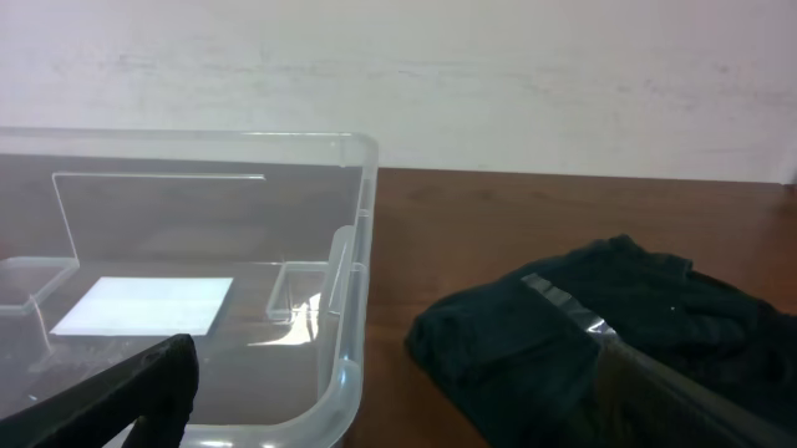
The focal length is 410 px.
what sideways move puts the gripper in line with the container at (x=181, y=232)? Answer: left: 20.1 centimetres
if the hand moves 20 centimetres straight ahead, does it still fall short of the container at (x=181, y=232)
Write 1 for yes and 0 for no. Answer: 1
